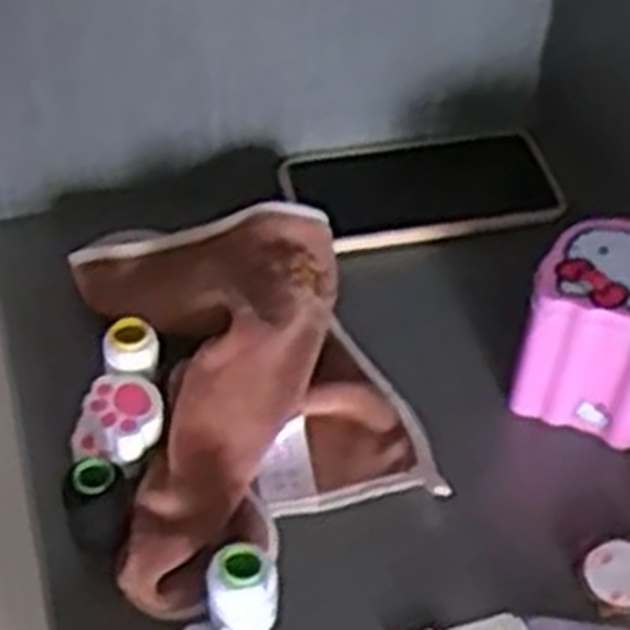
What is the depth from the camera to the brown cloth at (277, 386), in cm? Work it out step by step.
Edge pixels: (70, 255), (209, 565)
Physical size across the view ≈ 18.6 cm
Apparent size = √((209 - 70)² + (565 - 255)²) = 340 px
Focal length ≈ 1300 px
Depth = focal length × physical size / apparent size = 1300 × 18.6 / 340 = 71.1 cm
